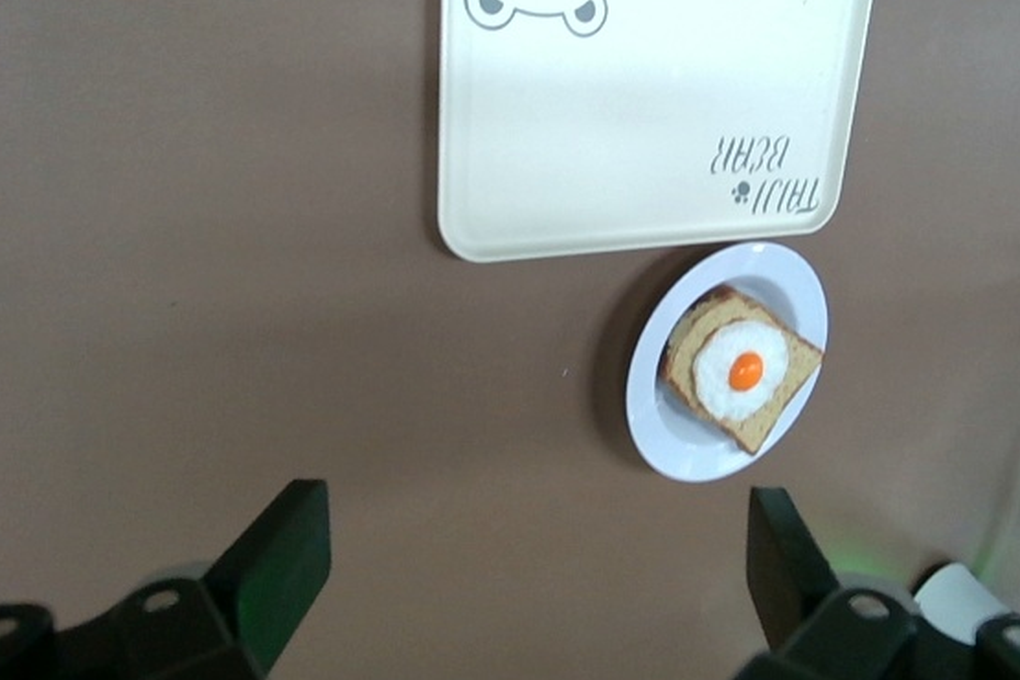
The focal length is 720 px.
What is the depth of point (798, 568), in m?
0.117
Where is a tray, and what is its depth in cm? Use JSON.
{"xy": [655, 32], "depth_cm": 51.9}
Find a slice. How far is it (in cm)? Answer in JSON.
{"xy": [723, 318], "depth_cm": 59.0}
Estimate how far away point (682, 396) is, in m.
0.603
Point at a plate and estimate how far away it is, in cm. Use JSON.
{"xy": [679, 445], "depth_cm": 61.4}
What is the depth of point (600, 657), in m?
0.677
